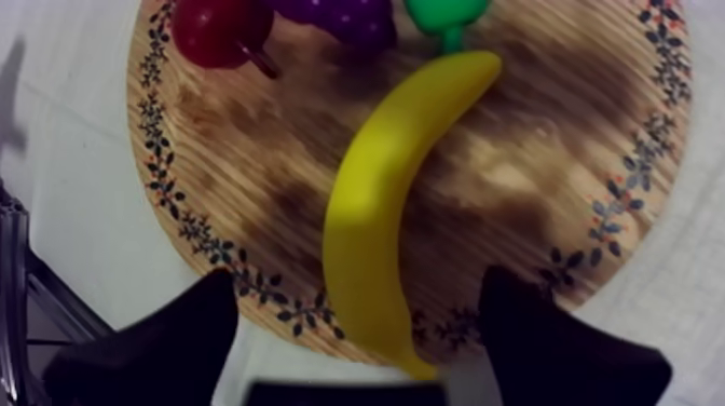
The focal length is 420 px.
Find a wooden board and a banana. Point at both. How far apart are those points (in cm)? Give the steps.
Wooden board: pixel (216, 135), depth ~ 21.4 cm
Banana: pixel (378, 205), depth ~ 16.5 cm
Offset across the image ~ 9.5 cm
Depth offset = 21.4 - 16.5 = 4.9 cm
Distance = sqrt(offset across the image**2 + depth offset**2) = sqrt(9.5**2 + 4.9**2) = 10.7 cm
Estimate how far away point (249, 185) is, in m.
0.212
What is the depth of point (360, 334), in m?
0.174
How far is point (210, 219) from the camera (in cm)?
21.6
